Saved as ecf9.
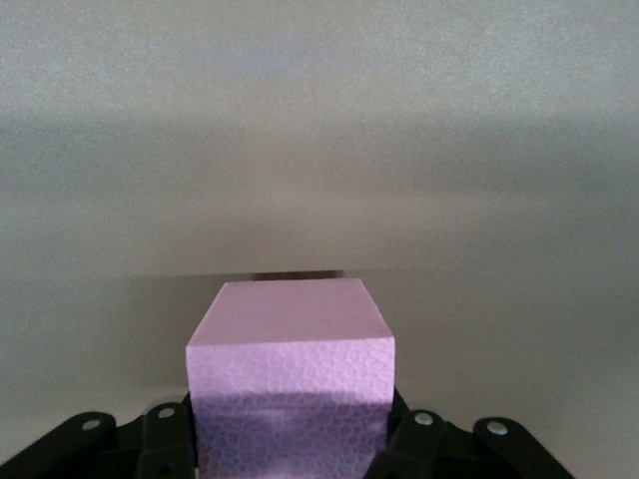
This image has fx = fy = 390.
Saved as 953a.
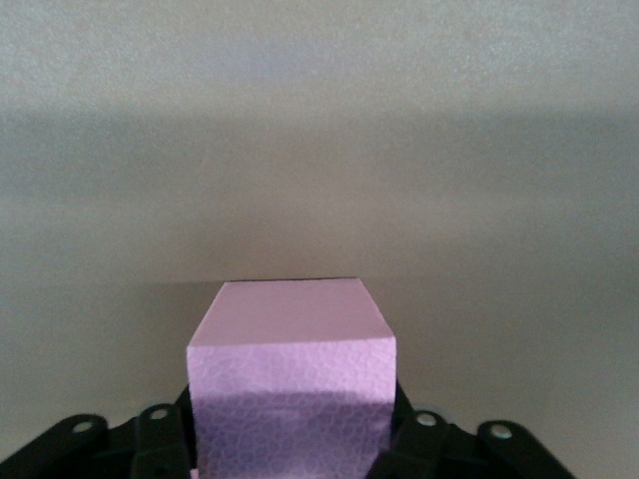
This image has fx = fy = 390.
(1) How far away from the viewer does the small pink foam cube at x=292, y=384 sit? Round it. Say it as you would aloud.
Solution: eleven centimetres
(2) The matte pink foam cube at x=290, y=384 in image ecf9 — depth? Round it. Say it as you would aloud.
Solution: eleven centimetres
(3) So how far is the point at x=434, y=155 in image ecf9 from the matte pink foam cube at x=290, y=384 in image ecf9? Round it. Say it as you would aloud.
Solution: eleven centimetres
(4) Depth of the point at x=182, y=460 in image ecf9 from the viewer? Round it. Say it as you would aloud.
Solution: nine centimetres
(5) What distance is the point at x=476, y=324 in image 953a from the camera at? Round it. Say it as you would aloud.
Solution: seventeen centimetres
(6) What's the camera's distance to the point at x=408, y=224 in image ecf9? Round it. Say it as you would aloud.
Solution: seventeen centimetres
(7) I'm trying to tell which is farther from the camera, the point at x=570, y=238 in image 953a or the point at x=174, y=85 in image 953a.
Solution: the point at x=570, y=238 in image 953a
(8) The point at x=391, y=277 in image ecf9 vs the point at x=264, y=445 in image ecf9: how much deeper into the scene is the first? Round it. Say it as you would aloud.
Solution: seven centimetres
